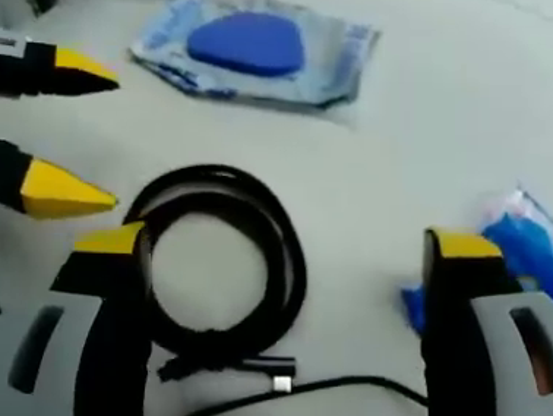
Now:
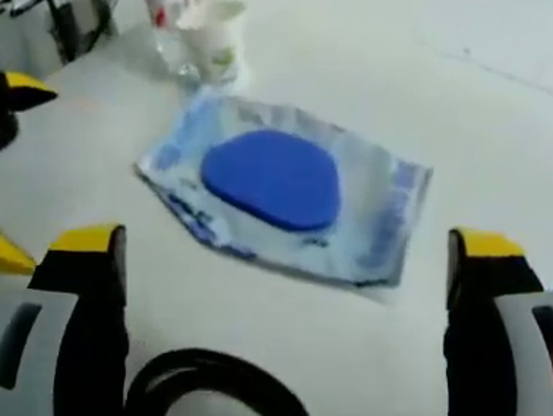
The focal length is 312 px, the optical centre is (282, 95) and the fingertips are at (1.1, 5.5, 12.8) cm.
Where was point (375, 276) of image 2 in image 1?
[336, 94]
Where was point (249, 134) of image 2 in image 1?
[226, 16]
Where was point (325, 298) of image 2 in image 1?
[295, 122]
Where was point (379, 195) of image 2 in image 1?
[337, 47]
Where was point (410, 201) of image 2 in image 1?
[362, 47]
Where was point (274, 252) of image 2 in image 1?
[250, 89]
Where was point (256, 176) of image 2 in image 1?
[234, 42]
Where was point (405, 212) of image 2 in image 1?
[359, 53]
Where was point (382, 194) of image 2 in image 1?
[339, 45]
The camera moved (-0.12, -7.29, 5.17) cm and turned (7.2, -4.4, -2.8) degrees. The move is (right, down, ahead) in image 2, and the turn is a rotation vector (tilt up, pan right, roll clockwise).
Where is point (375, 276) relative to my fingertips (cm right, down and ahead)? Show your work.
Match in image 1: (336, 94)
Lens distortion: too large to triangulate
Estimated depth ~ 14.6 cm
Right of the camera ~ 5.2 cm
Down from the camera ~ 10.0 cm
From the fingertips = (right, down, depth) - fingertips = (5.2, 10.0, 14.6) - (1.1, 5.5, 12.8) = (4.1, 4.5, 1.8) cm
Between the fingers? no
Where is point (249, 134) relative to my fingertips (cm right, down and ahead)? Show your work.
Match in image 1: (226, 16)
Lens distortion: small
Without the rotation = (226, 16) rotated by (-7.2, 4.4, 2.8) degrees = (254, 55)
Shift in y = 55 - 134 = -79 px
Pixels from centre = 55 - 95 = -40 px
Depth = (focal length * move down - pixels from centre * move ahead) / shift = (312 * (-7.29) - (-40) * 5.17) / (-79) = (-2274.48 - (-206.8)) / (-79) = -2067.68 / (-79) = 26.2 cm
Right of the camera = (x - centre x) * depth / focal length = (249 - 282) * 26.2 / 312 = -2.8 cm
Down from the camera = (y - centre y) * depth / focal length = (134 - 95) * 26.2 / 312 = 3.3 cm
From the fingertips = (right, down, depth) - fingertips = (-2.8, 3.3, 26.2) - (1.1, 5.5, 12.8) = (-3.9, -2.2, 13.4) cm
Between the fingers? no
